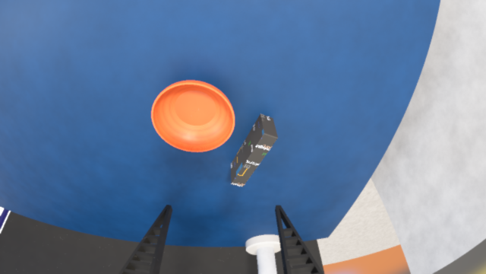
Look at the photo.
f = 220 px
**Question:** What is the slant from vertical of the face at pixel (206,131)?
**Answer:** About 56°

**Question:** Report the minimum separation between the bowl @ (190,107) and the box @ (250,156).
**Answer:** About 2.6 centimetres

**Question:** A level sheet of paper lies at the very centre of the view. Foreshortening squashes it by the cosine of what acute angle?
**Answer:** About 40°

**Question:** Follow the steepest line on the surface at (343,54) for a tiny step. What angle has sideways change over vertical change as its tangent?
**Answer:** About 90°

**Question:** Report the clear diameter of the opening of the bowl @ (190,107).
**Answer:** About 8.0 centimetres

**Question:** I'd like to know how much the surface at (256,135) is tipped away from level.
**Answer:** About 90°

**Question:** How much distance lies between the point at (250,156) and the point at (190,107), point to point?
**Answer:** About 8.2 centimetres

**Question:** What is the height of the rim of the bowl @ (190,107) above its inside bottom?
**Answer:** About 2.2 centimetres

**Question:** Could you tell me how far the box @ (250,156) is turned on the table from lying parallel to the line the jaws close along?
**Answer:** About 66°

